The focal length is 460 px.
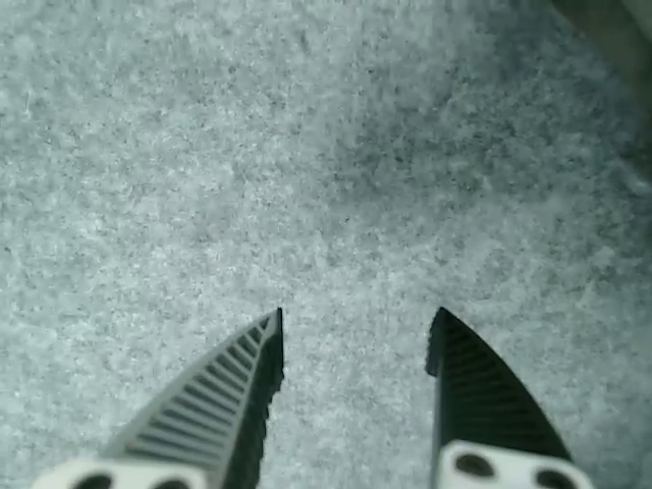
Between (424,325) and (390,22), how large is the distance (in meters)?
0.109

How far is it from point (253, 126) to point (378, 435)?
139 mm

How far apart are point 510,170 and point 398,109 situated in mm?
45

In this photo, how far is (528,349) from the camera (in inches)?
7.26

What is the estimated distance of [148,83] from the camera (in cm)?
15.1

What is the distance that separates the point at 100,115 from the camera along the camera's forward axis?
0.155 m

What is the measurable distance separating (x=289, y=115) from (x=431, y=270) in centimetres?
7.6

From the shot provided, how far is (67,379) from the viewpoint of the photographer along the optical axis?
0.194 meters

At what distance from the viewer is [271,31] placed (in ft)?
0.485

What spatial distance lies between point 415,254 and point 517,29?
81 mm

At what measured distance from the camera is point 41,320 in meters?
0.183

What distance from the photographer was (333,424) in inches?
7.84

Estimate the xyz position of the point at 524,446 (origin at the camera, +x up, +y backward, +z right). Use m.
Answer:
(-0.035, -0.080, 0.036)

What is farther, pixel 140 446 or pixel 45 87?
pixel 45 87

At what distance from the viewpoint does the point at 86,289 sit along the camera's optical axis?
17.8 cm

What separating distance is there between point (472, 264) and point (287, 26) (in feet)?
0.343

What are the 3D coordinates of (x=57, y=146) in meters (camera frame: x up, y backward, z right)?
(0.033, -0.159, -0.088)

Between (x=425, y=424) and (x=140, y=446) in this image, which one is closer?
(x=140, y=446)

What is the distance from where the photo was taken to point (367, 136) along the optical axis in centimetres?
15.9

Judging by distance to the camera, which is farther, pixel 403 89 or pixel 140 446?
pixel 403 89

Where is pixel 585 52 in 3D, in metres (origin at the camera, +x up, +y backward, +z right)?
(0.061, -0.150, 0.087)
